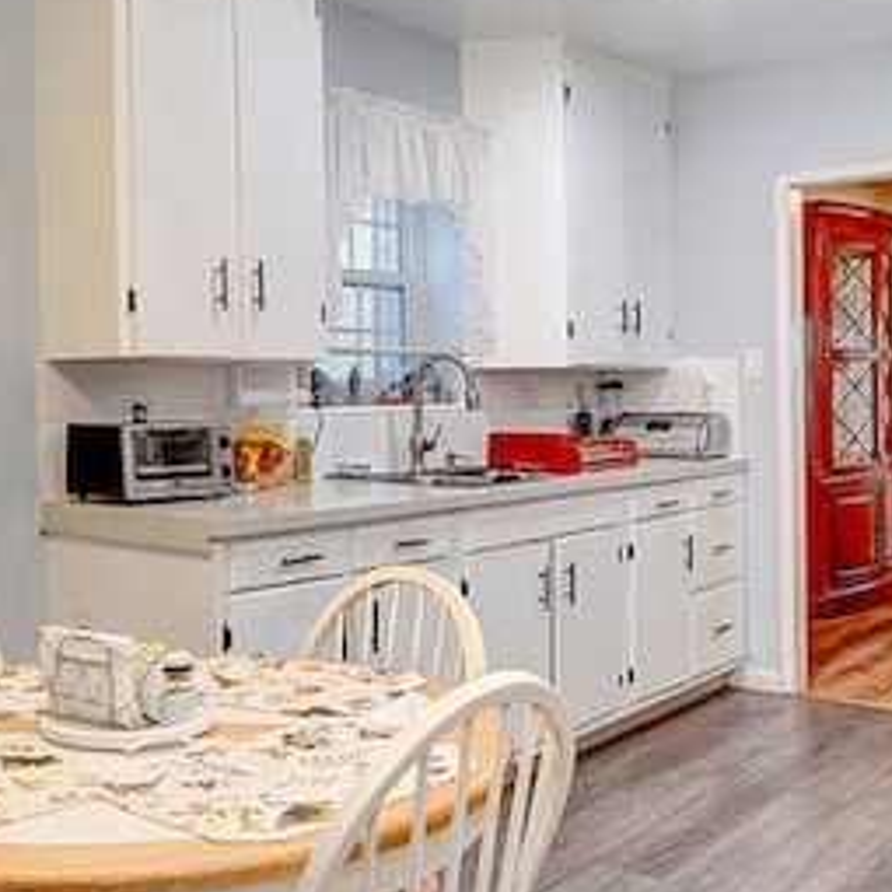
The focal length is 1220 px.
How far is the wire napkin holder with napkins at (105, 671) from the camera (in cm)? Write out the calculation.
Edge pixels: (42, 679), (191, 697)
Physical span ≈ 20.9 cm
Span in the image = √((191 − 42)² + (697 − 679)²) = 150 px
Distance from the camera = focal length × physical span ÷ span in the image = 1220 × 20.9 ÷ 150 = 170.0 cm
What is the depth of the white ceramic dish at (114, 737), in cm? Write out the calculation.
Edge pixels: (39, 731), (210, 726)
Physical span ≈ 23.3 cm
Span in the image = √((210 − 39)² + (731 − 726)²) = 171 px
Distance from the camera = focal length × physical span ÷ span in the image = 1220 × 23.3 ÷ 171 = 166.2 cm
